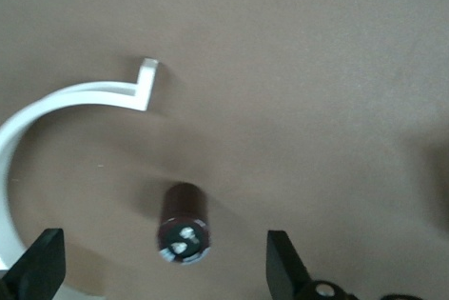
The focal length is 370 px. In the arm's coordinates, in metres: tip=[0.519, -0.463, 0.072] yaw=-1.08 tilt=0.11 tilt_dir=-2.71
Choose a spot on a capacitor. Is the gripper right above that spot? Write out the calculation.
Capacitor: pixel (184, 240)
Going straight down, the gripper lands at: (169, 215)
Error right in the image ≈ 0.007 m
Error up in the image ≈ -0.012 m
Image right, in the arm's axes = (cos(yaw), sin(yaw)) = (cos(-1.08), sin(-1.08)) = (0.471, -0.882)
Image up, in the arm's axes = (-sin(yaw), cos(yaw)) = (0.882, 0.471)
Move = error right × image right + error up × image up = 0.007 × (0.471, -0.882) + (-0.012) × (0.882, 0.471) = (-0.007, -0.012) m
Target = tip + move = (0.519, -0.463) + (-0.007, -0.012) = (0.512, -0.475) m
Distance to move = √((-0.007)² + (-0.012)²) = 0.014 m
Lined up (within 0.02 m)? 0.014 < 0.02, so yes
